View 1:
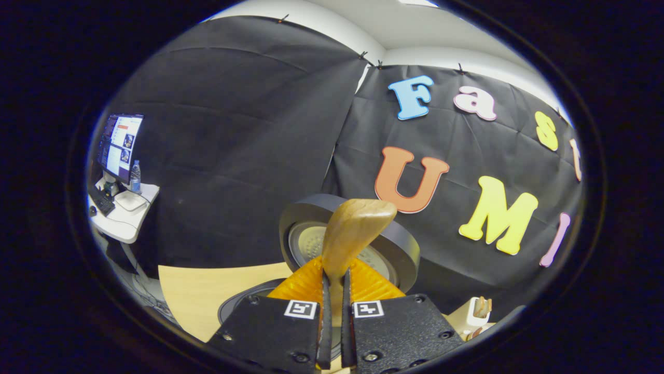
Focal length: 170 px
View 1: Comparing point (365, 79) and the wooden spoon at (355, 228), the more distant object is point (365, 79).
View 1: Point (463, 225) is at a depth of 509 millimetres.
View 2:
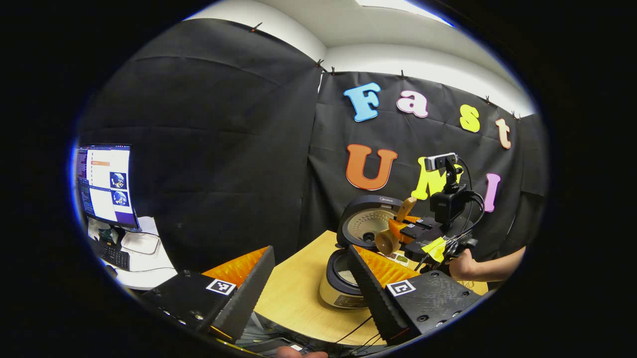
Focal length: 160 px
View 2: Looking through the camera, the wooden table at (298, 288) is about 406 millimetres away.
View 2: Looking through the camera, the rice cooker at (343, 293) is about 300 millimetres away.
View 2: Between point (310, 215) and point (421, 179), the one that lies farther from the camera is point (310, 215).
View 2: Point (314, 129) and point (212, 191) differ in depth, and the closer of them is point (212, 191).
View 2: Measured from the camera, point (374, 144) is 952 millimetres away.
